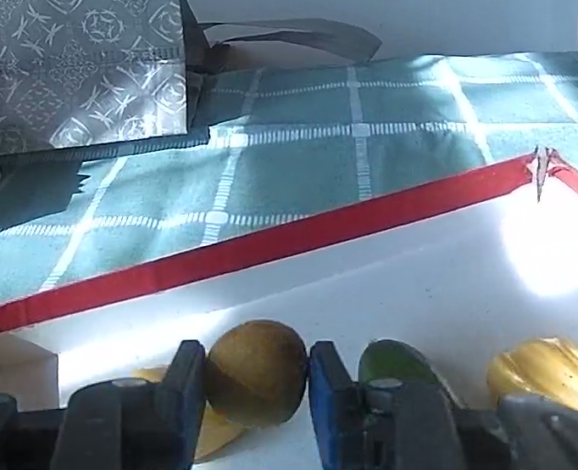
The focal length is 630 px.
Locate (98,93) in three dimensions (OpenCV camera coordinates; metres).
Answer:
(-0.146, -0.108, 0.463)

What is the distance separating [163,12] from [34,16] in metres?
0.102

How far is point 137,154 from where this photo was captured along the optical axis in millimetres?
469

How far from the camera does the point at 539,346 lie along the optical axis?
233mm

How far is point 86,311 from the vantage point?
0.937 ft

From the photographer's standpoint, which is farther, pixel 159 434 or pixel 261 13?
pixel 261 13

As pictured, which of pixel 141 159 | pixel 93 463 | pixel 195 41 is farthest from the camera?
pixel 195 41

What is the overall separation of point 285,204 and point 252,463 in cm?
19.5

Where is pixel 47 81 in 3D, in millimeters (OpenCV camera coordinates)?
(-189, -119, 459)

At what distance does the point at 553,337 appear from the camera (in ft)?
0.875

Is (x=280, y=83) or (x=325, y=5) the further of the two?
(x=325, y=5)

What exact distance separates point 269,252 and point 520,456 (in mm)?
231

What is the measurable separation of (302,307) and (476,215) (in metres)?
0.113

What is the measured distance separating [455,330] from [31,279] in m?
0.235

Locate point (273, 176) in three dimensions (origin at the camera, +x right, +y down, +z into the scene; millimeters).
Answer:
(-10, -39, 420)

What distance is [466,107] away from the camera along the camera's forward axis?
49.1 centimetres

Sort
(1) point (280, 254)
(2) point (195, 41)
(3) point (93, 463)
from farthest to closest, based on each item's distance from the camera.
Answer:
(2) point (195, 41), (1) point (280, 254), (3) point (93, 463)

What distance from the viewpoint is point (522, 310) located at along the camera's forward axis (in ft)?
0.930

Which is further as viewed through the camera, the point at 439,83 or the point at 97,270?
the point at 439,83

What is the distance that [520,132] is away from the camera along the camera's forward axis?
44.9 centimetres

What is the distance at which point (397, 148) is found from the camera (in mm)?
439

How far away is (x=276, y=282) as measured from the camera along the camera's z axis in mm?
308

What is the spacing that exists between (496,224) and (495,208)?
1.1cm
